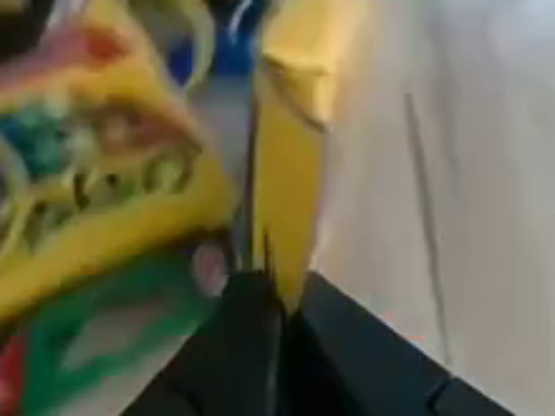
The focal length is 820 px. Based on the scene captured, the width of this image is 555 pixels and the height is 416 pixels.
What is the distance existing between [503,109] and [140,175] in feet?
0.484

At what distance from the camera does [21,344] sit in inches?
5.64

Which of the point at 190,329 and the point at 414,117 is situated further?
the point at 414,117

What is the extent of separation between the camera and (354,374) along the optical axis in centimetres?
7.9

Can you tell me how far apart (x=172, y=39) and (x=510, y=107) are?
125 millimetres

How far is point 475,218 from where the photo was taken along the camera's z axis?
0.238 metres

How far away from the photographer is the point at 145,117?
171 millimetres

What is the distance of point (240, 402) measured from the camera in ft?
0.234

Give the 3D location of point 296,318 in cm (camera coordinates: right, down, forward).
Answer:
(0.2, 1.2, 9.3)

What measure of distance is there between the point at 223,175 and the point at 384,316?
0.189 ft

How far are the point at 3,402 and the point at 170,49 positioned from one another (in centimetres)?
9.4

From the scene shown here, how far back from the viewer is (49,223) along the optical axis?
0.488 feet

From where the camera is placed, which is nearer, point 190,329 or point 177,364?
point 177,364

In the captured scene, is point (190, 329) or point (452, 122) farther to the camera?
point (452, 122)

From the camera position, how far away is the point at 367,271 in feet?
0.685

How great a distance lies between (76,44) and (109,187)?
34mm

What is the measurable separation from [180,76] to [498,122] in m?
0.115

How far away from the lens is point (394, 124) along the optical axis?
24.1 centimetres

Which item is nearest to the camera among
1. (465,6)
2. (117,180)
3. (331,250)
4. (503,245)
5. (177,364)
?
(177,364)

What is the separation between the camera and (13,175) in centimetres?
14.9

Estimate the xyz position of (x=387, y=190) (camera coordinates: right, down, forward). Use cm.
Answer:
(2.9, -0.5, 22.7)

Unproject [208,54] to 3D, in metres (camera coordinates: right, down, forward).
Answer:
(-0.018, -0.039, 0.205)

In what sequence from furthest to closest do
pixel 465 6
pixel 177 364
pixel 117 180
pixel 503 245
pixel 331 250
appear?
pixel 465 6 > pixel 503 245 > pixel 331 250 > pixel 117 180 > pixel 177 364
